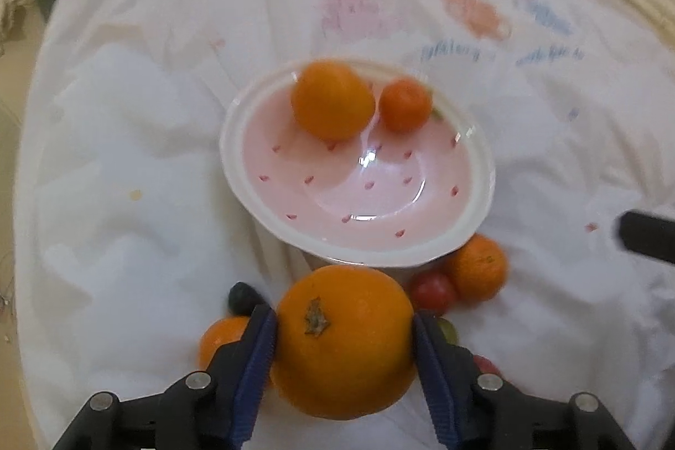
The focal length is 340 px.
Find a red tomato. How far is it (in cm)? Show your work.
Pixel: (431, 290)
Endpoints: (422, 272), (443, 314)
Size in the image = √((443 − 422)² + (314 − 272)²) = 47 px
Actual size ≈ 2.8 cm
Depth = focal length × actual size ÷ size in the image = 340 × 2.8 ÷ 47 = 20.3 cm
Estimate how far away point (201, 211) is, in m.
0.210
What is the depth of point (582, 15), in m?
0.413
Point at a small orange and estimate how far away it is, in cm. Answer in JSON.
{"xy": [333, 103], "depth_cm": 22.1}
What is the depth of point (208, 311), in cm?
18.4
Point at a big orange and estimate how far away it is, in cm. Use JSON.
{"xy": [342, 363], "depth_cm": 10.4}
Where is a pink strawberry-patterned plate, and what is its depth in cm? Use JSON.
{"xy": [379, 198], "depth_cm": 24.3}
